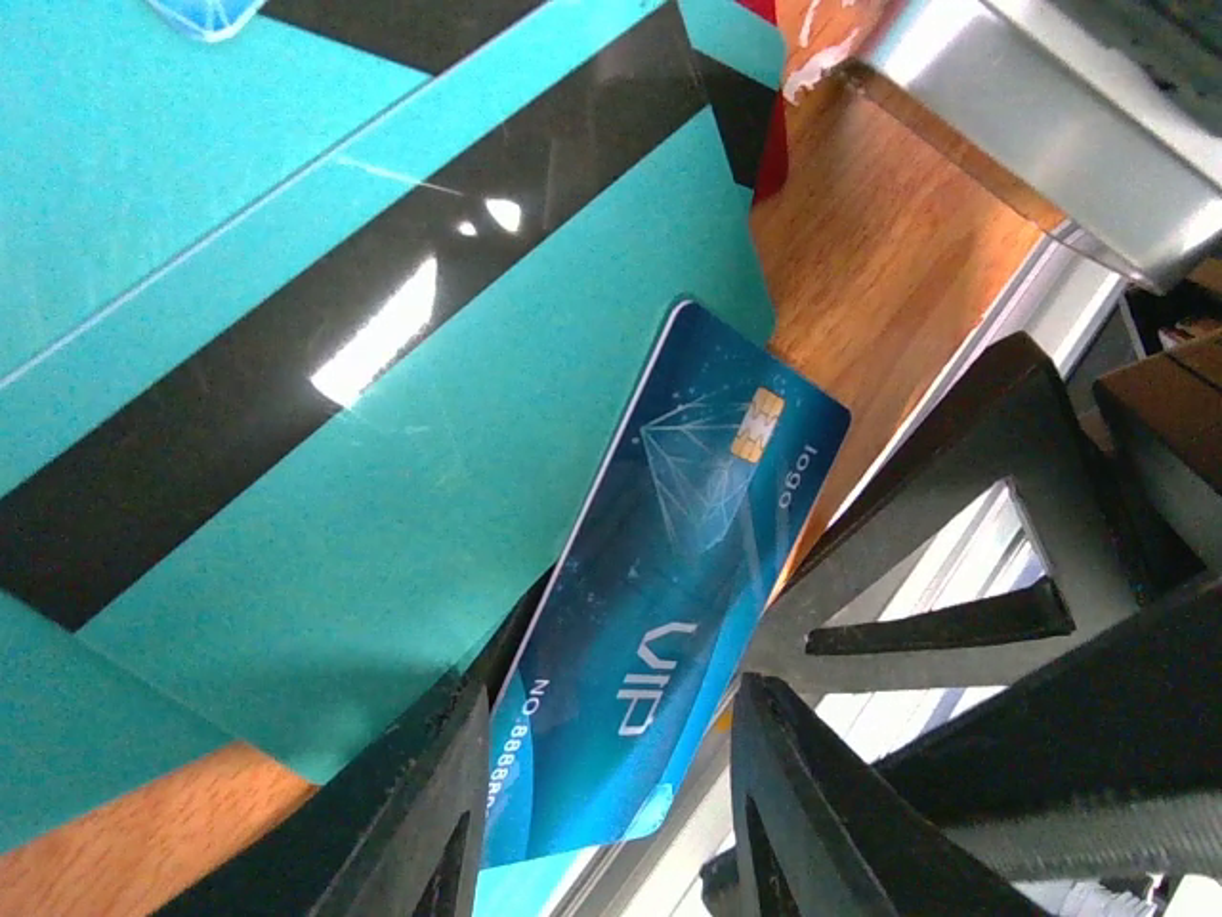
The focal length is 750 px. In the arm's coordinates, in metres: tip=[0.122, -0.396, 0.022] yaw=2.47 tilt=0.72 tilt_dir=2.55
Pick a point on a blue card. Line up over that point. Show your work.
Blue card: pixel (728, 440)
Going straight down, the gripper lands at: (558, 675)
Offset right in the image: about 0.033 m
Offset up in the image: about 0.026 m
Image right, in the arm's axes = (cos(yaw), sin(yaw)) = (cos(2.47), sin(2.47)) = (-0.783, 0.622)
Image up, in the arm's axes = (-sin(yaw), cos(yaw)) = (-0.622, -0.783)
Move = offset right * image right + offset up * image up = 0.033 * (-0.783, 0.622) + 0.026 * (-0.622, -0.783) = (-0.042, 0.000) m
Target = tip + move = (0.122, -0.396) + (-0.042, 0.000) = (0.080, -0.396) m
Distance to move = sqrt((-0.042)^2 + 0.000^2) = 0.042 m
Lined up before the move (within 0.02 m)? 0.042 >= 0.02, so no
